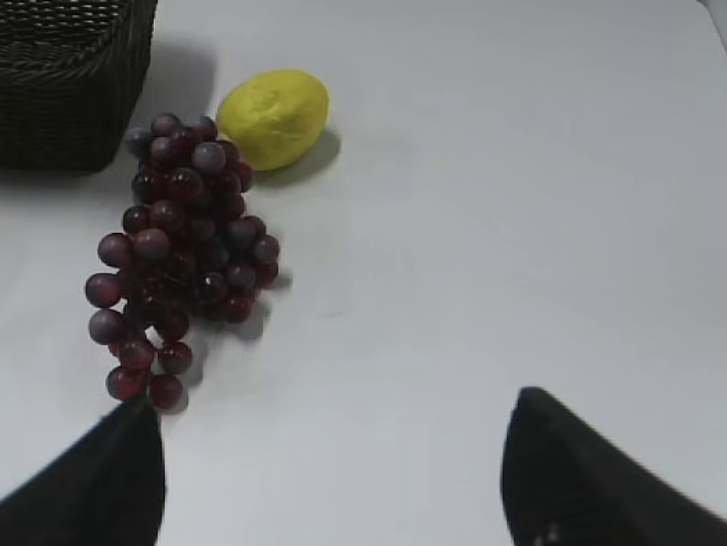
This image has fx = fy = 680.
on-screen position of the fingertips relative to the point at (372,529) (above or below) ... above
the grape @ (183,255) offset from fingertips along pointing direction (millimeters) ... 237
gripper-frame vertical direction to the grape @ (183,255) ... down
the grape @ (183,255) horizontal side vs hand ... left
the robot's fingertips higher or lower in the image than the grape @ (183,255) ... lower
